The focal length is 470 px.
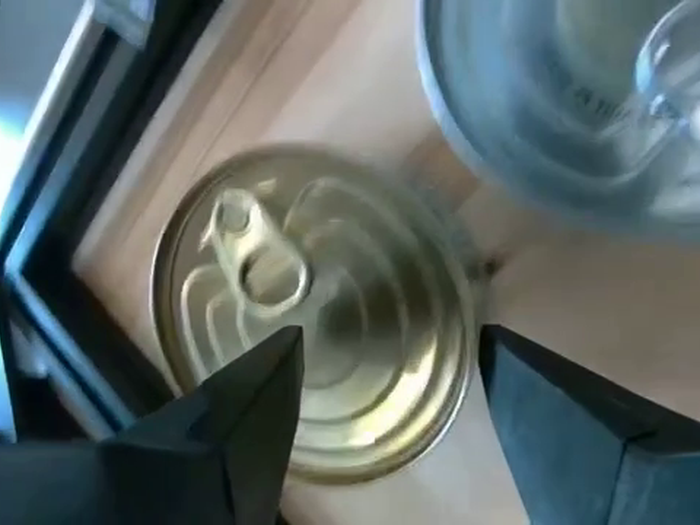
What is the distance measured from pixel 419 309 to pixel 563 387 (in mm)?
39

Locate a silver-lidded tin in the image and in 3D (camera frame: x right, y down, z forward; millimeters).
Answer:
[337,321], at (-3, 14, 112)

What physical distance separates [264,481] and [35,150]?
0.464ft

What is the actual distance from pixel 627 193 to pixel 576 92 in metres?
0.020

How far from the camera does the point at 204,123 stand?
0.500 feet

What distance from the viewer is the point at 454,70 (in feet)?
0.303

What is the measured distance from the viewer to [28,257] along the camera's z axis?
0.561 feet

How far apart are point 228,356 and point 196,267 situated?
0.080 feet

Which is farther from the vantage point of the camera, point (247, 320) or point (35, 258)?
point (35, 258)

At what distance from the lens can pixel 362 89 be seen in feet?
0.434

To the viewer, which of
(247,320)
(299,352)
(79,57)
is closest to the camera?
(299,352)

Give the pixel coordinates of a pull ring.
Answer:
(299, 277)

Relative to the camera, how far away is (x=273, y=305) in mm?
116

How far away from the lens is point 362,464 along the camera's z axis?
113 mm

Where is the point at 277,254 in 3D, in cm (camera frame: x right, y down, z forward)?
(-1.7, -0.2, 11.4)

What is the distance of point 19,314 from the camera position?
0.175 meters

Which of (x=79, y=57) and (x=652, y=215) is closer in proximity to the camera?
(x=652, y=215)

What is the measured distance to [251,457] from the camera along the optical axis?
0.068 metres

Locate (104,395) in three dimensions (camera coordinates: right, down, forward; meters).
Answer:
(-0.087, 0.047, 0.167)
